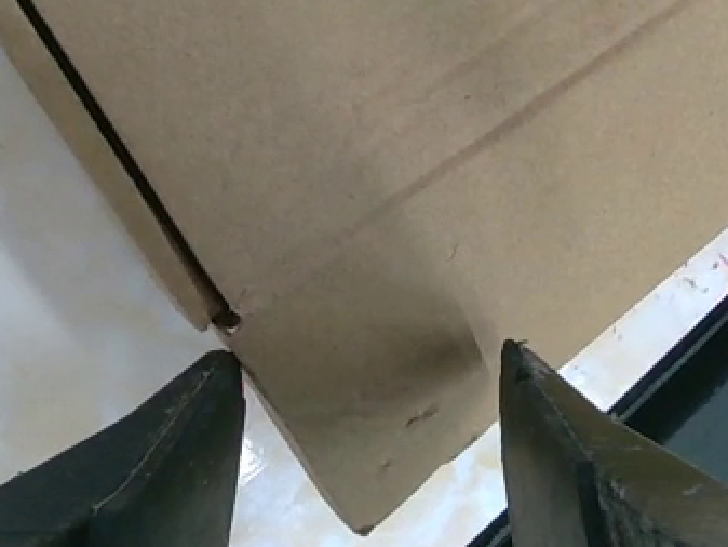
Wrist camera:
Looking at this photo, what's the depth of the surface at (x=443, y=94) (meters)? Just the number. 0.138
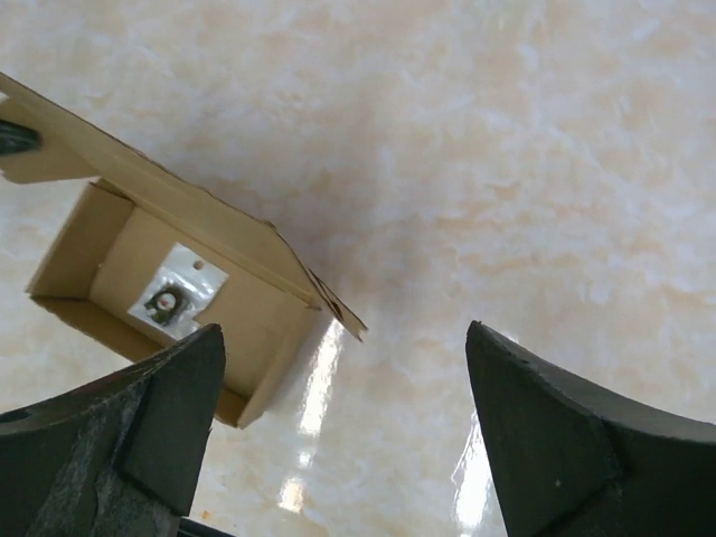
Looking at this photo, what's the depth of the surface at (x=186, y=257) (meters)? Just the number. 0.352
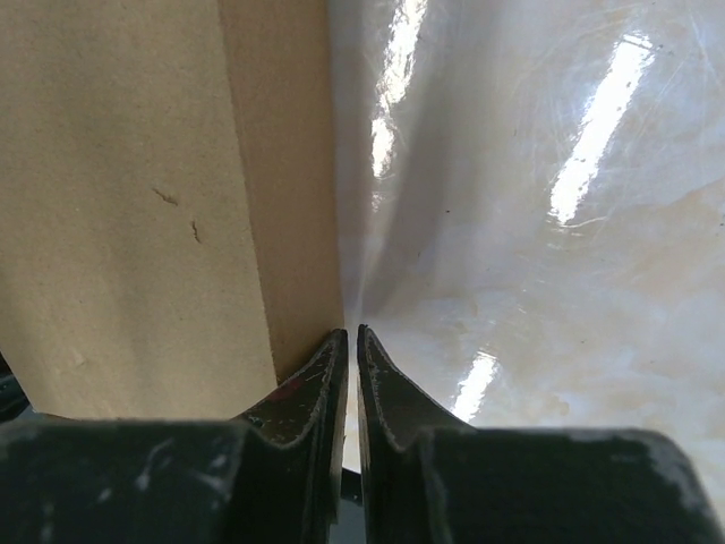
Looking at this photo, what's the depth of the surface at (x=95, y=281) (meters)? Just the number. 0.108
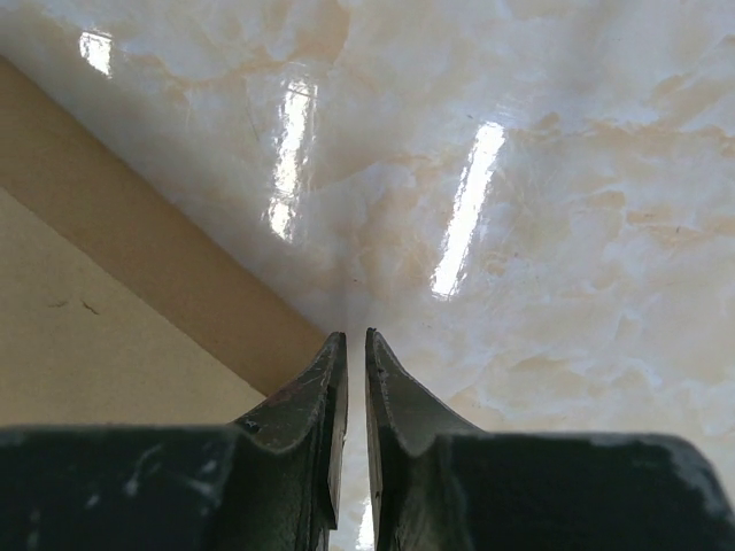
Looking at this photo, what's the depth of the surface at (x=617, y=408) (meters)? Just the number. 0.194
